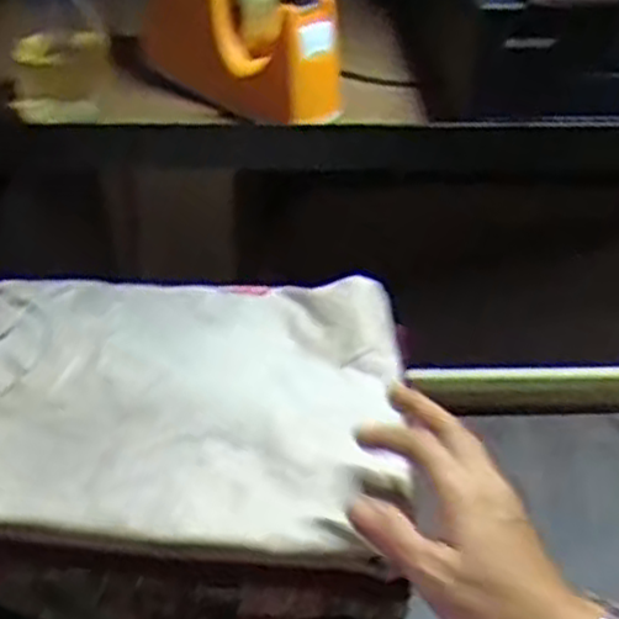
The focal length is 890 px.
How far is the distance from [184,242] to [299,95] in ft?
0.749

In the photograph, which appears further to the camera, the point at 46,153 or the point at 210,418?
the point at 46,153

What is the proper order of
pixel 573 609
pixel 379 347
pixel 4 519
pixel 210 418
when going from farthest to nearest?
pixel 379 347 → pixel 210 418 → pixel 4 519 → pixel 573 609

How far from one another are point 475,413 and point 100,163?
1.342 feet

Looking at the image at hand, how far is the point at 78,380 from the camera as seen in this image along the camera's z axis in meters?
0.546

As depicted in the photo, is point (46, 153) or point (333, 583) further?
point (46, 153)

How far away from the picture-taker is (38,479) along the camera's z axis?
1.654ft

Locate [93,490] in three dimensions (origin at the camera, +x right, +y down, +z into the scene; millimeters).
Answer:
(-123, 103, 498)

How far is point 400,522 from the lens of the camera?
0.445 m

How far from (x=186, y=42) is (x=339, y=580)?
443 mm

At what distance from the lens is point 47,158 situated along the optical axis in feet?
2.562

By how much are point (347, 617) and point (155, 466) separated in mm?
146

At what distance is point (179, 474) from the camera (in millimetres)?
509

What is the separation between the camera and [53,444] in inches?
20.51

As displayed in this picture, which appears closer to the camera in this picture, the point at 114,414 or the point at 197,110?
the point at 114,414

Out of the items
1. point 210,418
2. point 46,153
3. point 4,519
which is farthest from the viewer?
point 46,153

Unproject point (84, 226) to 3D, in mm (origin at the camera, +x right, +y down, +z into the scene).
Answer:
(-216, -80, 845)

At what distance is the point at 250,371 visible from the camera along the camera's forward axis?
1.953ft

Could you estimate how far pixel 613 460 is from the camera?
0.787m

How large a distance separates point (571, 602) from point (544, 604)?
1.3 centimetres

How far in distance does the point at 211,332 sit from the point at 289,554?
186 mm

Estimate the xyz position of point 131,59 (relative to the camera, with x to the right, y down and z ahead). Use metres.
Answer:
(-0.163, -0.229, 0.812)

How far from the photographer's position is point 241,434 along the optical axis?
54.8 cm
